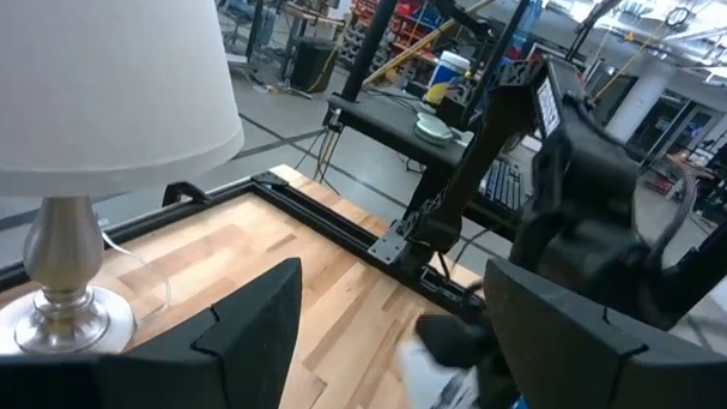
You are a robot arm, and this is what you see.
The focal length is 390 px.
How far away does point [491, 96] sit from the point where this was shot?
0.543 metres.
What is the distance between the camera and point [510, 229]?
1.024 metres.
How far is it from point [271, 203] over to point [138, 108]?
0.589 metres.
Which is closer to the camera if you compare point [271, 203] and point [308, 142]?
Point [271, 203].
